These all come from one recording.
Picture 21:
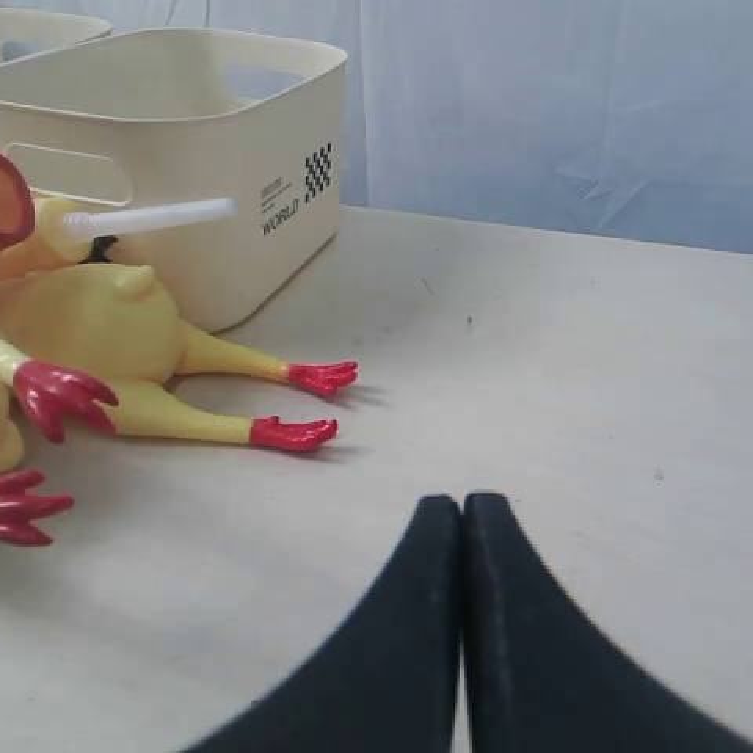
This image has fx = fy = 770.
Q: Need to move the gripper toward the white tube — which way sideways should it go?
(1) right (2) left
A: (2) left
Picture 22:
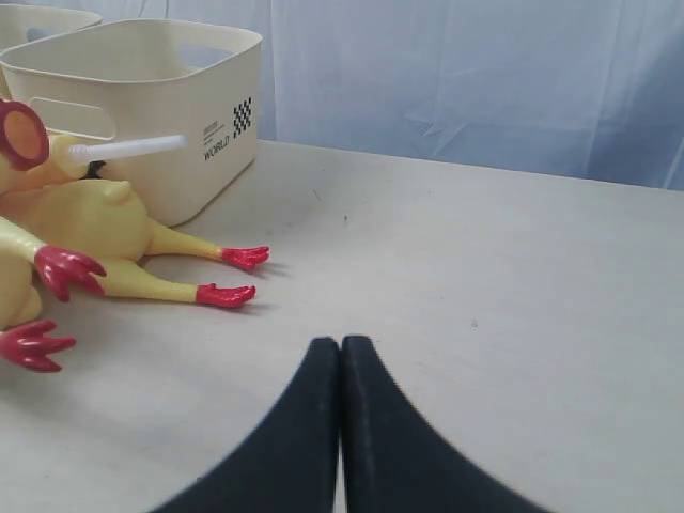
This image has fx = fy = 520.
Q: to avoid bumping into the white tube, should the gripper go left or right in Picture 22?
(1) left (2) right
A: (2) right
